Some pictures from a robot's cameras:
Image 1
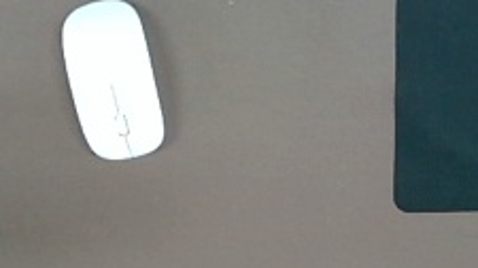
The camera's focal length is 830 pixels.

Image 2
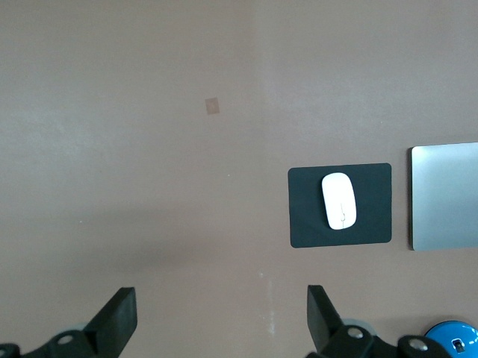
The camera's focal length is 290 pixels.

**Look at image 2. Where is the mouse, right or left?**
right

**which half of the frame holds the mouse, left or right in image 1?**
left

